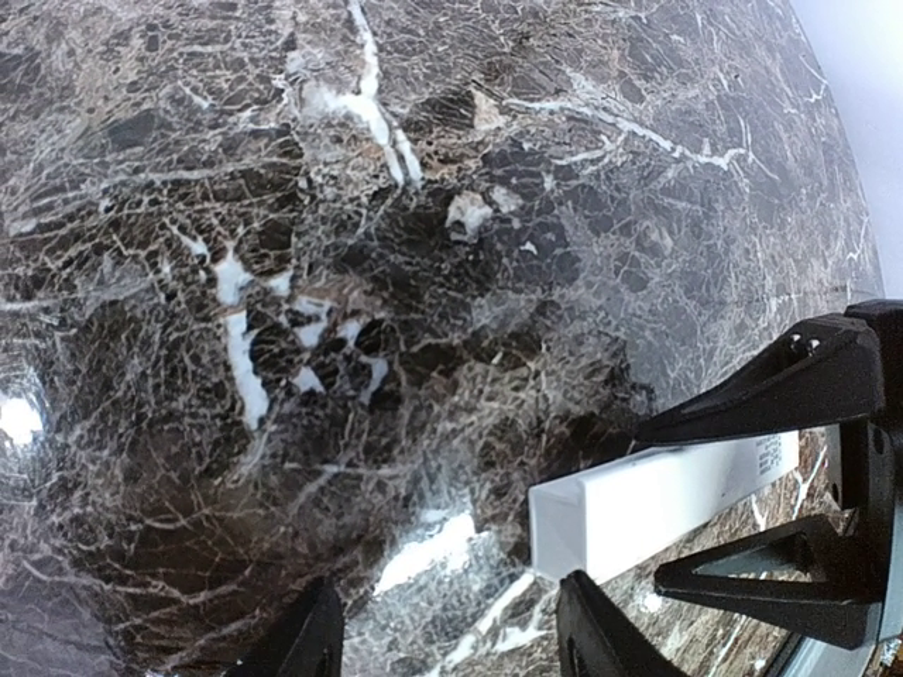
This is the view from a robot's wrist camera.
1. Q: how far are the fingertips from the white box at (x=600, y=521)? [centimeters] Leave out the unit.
4.4
